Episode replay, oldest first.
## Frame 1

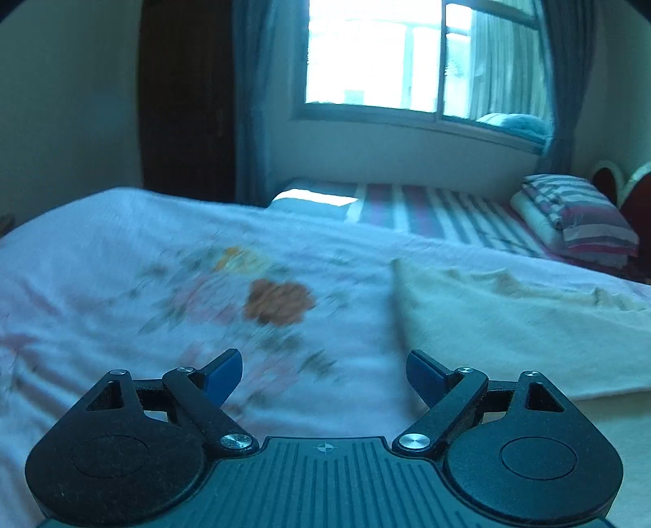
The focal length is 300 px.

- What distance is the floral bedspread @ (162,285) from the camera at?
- 0.25 metres
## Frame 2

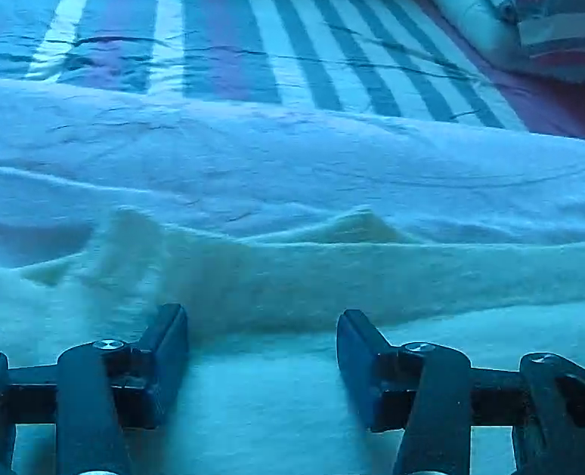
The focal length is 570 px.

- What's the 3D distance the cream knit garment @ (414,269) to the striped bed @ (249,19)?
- 1.01 metres
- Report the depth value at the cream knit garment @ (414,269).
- 0.19 metres
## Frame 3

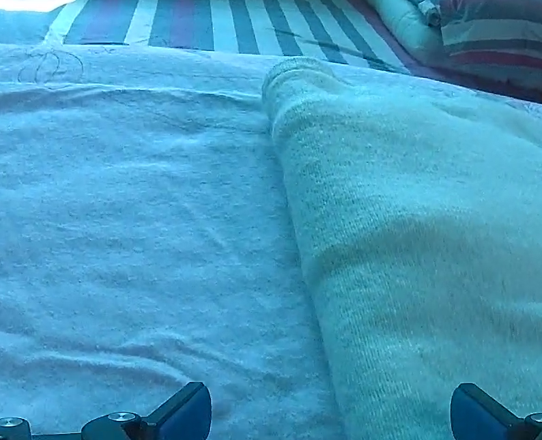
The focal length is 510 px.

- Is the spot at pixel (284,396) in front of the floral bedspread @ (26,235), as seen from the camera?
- Yes
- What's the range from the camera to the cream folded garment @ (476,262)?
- 0.19 metres
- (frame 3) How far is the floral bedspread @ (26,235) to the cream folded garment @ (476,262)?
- 0.19 metres
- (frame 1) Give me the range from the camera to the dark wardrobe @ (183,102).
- 1.61 metres
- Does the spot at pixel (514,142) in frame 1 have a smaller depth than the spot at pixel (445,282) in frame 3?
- No
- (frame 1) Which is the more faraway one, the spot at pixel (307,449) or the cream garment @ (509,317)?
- The cream garment @ (509,317)
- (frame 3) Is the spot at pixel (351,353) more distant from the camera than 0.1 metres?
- Yes
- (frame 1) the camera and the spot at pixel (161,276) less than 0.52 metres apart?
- Yes
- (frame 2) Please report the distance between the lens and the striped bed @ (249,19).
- 1.09 metres
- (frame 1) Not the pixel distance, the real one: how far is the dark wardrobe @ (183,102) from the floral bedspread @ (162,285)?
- 1.98 metres
